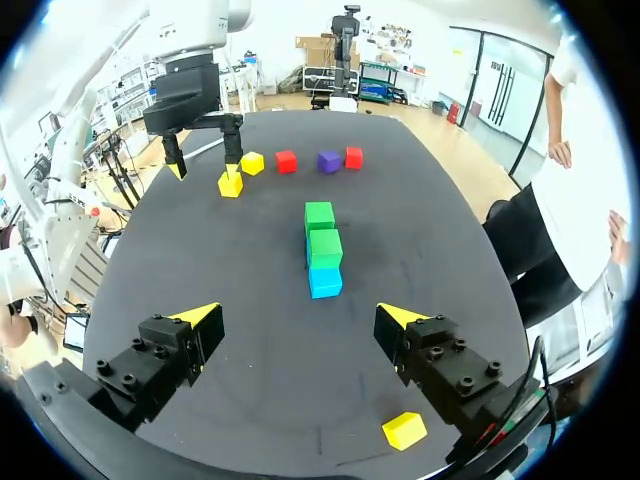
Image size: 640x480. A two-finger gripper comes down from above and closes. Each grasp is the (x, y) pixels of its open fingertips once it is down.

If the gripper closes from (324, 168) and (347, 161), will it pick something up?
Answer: No

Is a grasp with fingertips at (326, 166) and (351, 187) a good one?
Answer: No

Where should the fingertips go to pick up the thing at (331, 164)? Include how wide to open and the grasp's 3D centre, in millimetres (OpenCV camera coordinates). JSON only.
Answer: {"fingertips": [[311, 158], [336, 176]], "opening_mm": 73, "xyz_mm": [30, -124, 376]}

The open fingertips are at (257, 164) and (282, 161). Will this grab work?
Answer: No

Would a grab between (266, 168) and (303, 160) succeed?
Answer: Yes

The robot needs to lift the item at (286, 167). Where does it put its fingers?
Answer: [[271, 167], [299, 162]]

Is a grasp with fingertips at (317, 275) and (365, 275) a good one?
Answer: No

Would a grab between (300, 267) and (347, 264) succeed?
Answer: Yes

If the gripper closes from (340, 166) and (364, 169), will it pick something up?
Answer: No

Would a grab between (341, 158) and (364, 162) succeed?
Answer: Yes

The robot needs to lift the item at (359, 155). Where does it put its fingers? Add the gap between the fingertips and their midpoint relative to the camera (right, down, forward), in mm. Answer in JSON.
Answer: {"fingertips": [[339, 159], [365, 162]], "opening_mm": 52, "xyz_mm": [89, -142, 391]}

